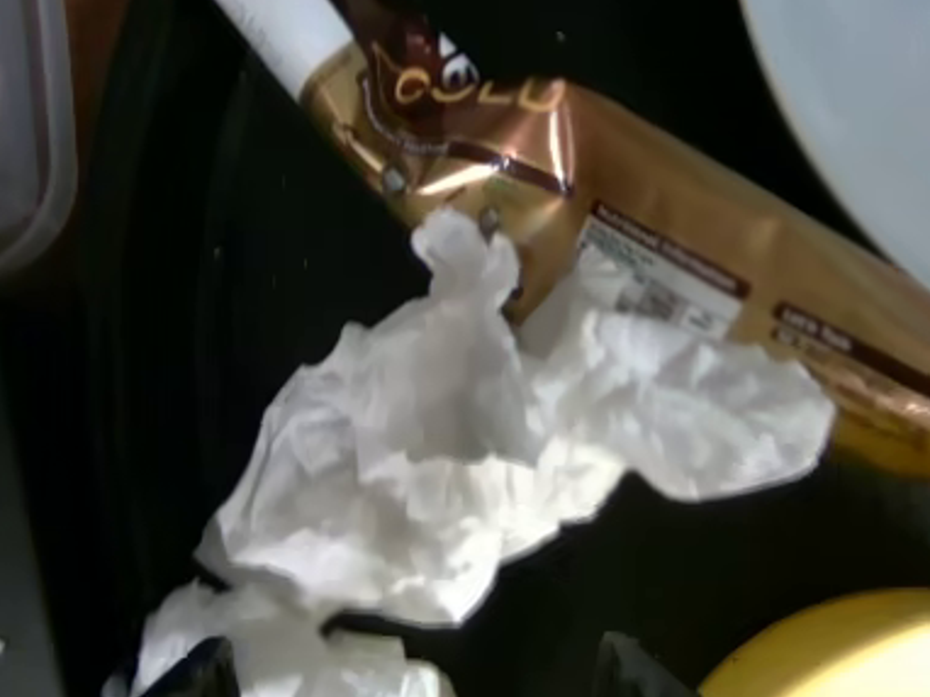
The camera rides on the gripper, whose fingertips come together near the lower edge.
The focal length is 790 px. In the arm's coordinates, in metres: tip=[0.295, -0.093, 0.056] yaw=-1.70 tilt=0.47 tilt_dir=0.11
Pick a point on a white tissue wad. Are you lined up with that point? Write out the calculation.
White tissue wad: at (456, 439)
Spot straight below the gripper: (439, 608)
Error right in the picture ≈ 0.004 m
Error up in the picture ≈ 0.027 m
Picture right, in the arm's axes = (cos(yaw), sin(yaw)) = (cos(-1.70), sin(-1.70)) = (-0.129, -0.992)
Picture up, in the arm's axes = (-sin(yaw), cos(yaw)) = (0.992, -0.129)
Move = error right × picture right + error up × picture up = 0.004 × (-0.129, -0.992) + 0.027 × (0.992, -0.129) = (0.026, -0.007) m
Target = tip + move = (0.295, -0.093) + (0.026, -0.007) = (0.321, -0.100) m
Distance to move = √(0.026² + (-0.007)²) = 0.027 m
Lined up (within 0.02 m)? 0.027 ≥ 0.02, so no
